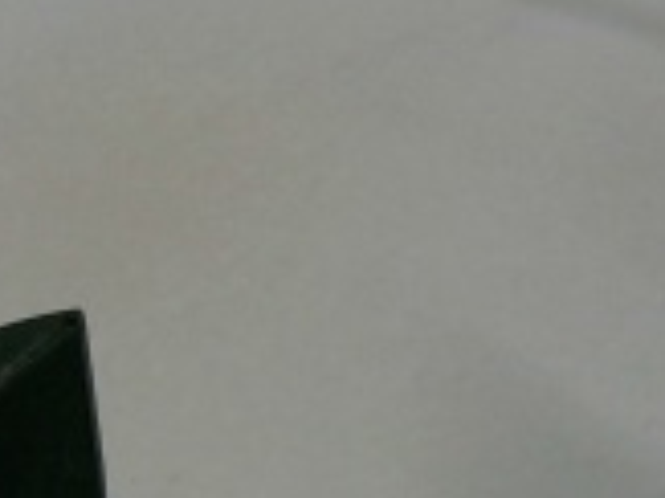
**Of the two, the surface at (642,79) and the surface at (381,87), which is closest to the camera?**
the surface at (642,79)

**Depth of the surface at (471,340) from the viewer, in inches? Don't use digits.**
seven inches

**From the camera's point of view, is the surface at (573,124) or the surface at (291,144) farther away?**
the surface at (291,144)

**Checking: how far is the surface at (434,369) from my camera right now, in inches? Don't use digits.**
seven inches

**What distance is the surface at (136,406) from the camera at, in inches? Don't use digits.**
eight inches

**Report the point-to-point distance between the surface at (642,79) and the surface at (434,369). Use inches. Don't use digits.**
three inches

